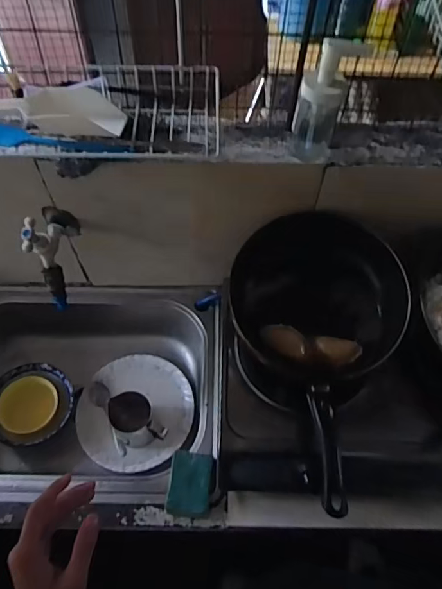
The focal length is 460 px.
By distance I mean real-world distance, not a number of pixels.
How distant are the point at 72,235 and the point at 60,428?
0.393 meters

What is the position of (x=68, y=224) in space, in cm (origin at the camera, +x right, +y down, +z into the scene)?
(-26.5, -12.2, 79.2)

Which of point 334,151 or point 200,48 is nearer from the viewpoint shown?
point 200,48

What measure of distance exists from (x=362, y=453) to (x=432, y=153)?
20.02 inches

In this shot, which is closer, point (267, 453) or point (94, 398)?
point (267, 453)

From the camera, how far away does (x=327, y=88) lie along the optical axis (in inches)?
23.57

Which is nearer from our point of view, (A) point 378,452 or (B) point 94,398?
(A) point 378,452

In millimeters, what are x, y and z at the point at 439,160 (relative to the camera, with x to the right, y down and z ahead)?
(333, -205, 694)

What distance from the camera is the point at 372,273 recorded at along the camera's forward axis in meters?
0.759

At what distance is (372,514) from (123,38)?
0.835 meters

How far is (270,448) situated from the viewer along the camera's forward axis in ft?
2.306

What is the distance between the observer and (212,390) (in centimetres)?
85.8

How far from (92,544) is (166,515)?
33.8 cm

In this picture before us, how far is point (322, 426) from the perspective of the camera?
24.49 inches

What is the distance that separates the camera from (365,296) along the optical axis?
2.511ft

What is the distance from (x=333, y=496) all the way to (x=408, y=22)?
63.0 centimetres

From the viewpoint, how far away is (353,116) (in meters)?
0.920

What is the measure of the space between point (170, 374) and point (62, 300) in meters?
0.329

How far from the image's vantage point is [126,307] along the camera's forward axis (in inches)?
39.86

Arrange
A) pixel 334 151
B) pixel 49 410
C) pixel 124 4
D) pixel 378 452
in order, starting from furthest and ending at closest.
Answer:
pixel 49 410
pixel 378 452
pixel 334 151
pixel 124 4

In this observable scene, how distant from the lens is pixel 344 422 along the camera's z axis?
792mm

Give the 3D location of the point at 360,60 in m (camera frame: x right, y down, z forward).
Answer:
(0.196, -0.330, 0.641)

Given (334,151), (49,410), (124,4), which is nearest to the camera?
(124,4)
